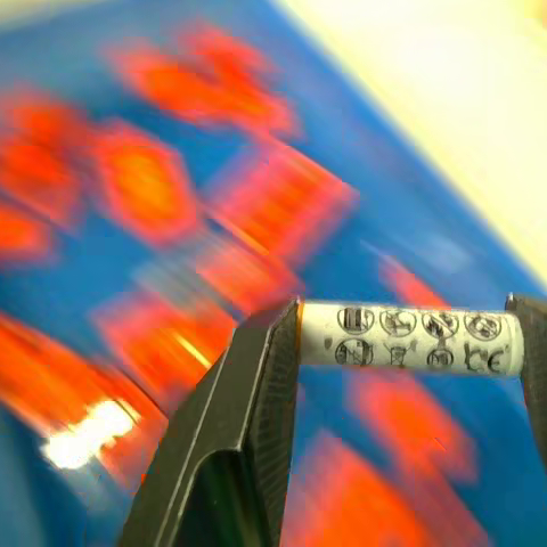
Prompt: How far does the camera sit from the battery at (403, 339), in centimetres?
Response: 9.2 cm

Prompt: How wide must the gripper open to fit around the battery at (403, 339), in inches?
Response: 0.5 in

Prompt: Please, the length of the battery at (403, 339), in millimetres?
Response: 46 mm

